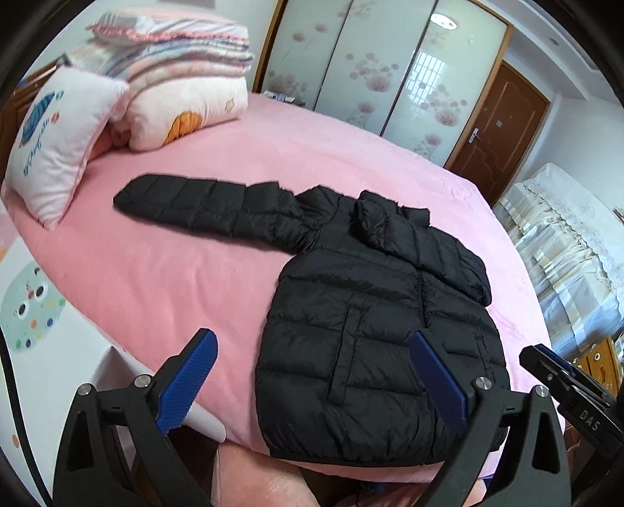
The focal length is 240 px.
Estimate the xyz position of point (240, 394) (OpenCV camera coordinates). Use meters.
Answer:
(-0.086, 0.160, 0.258)

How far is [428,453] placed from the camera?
21.9cm

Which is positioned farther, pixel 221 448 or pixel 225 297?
pixel 225 297

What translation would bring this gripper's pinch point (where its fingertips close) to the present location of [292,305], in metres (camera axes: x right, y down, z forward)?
(-0.024, 0.022, 0.199)

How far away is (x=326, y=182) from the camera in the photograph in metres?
0.70

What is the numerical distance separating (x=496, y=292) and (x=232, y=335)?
2.342ft

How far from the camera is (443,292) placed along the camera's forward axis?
0.43 meters

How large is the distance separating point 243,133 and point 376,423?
988mm

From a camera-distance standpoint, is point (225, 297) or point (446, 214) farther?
point (446, 214)

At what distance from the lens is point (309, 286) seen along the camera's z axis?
1.181 ft

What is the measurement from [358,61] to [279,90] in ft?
2.79

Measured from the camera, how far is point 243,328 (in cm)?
31.7

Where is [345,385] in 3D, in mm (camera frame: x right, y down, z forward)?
(43, 148, 268)

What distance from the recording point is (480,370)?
1.049 feet

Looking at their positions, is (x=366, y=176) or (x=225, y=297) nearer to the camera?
(x=225, y=297)

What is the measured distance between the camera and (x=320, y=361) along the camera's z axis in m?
0.28

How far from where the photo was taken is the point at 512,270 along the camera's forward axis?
0.69 meters

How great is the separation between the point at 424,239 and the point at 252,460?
540 millimetres

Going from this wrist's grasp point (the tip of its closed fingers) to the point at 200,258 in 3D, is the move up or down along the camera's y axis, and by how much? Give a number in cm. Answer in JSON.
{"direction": "up", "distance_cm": 4.5}

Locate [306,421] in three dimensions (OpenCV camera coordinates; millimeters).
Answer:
(-4, 172, 224)

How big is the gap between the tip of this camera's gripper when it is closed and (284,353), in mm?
169

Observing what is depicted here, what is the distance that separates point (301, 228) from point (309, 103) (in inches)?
85.48

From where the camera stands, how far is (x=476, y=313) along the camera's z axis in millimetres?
412

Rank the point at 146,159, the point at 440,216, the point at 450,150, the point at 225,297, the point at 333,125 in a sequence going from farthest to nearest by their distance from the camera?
the point at 450,150 → the point at 333,125 → the point at 440,216 → the point at 146,159 → the point at 225,297

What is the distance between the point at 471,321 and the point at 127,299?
61.2cm

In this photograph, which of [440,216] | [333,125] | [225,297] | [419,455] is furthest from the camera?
[333,125]

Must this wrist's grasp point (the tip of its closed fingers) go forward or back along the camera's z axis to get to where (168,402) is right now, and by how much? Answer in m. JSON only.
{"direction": "back", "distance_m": 0.069}
